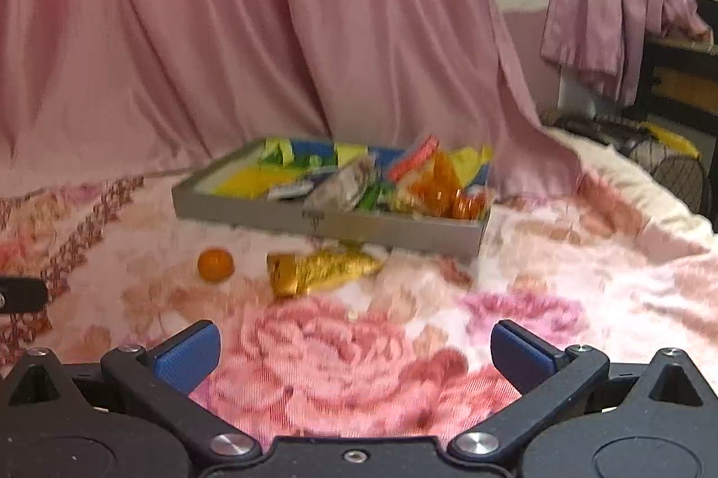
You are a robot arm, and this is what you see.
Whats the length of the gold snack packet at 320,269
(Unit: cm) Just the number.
10.6
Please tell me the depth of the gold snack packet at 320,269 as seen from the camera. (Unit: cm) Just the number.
36.8
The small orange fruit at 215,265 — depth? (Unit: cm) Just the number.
35.6
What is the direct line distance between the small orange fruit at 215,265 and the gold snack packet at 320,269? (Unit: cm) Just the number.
9.3
